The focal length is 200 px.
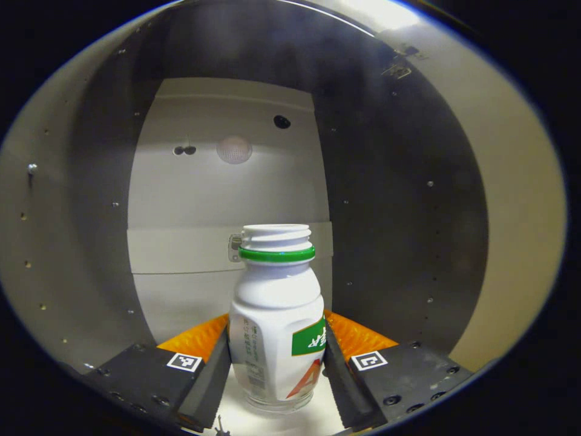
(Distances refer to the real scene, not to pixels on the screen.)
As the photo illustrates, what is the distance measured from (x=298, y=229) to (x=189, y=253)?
22.8 centimetres

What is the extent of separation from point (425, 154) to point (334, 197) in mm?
199

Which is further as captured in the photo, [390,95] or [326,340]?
[390,95]

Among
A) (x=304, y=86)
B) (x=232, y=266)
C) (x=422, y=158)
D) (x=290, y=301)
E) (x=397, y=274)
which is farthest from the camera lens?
(x=304, y=86)

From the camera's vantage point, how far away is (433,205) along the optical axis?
18.0 cm

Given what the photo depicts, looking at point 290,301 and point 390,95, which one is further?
point 390,95

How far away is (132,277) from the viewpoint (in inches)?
8.08

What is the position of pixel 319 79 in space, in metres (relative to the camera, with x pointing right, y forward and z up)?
(0.070, 0.309, 0.335)

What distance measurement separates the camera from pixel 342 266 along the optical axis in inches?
13.43

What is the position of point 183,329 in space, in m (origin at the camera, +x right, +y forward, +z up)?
(-0.174, 0.236, -0.213)

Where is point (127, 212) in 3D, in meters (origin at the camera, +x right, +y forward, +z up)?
(-0.236, 0.208, 0.011)

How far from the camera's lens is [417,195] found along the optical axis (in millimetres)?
201

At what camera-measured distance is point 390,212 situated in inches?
9.61

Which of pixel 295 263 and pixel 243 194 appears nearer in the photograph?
pixel 295 263

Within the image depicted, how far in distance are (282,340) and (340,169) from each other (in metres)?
0.322

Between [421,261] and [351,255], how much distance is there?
138mm

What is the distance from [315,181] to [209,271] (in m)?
0.268

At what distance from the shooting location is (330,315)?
12.1 cm

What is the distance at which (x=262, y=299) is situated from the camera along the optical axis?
0.081 metres

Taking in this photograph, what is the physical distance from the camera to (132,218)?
0.216 m

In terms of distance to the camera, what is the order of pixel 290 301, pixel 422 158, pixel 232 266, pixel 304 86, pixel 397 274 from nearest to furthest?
pixel 290 301
pixel 422 158
pixel 397 274
pixel 232 266
pixel 304 86

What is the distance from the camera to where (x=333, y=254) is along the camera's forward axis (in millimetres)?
366

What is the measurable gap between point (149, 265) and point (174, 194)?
128 mm
